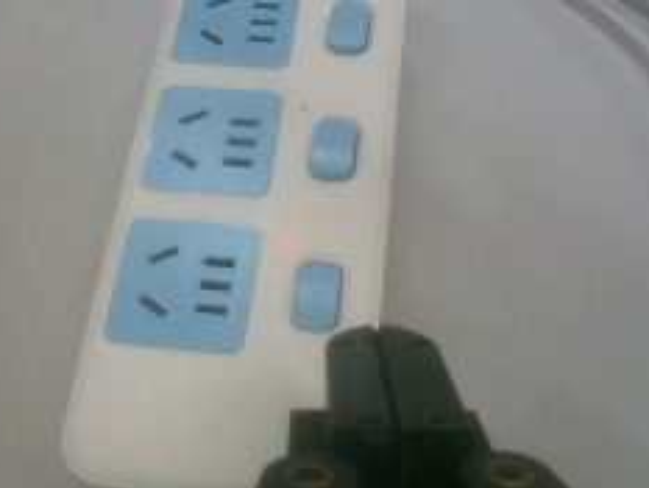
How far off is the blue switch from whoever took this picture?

14.7 cm

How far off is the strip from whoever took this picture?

14.9 cm

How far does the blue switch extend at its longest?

1.8 cm

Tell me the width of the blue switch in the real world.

1.1 cm

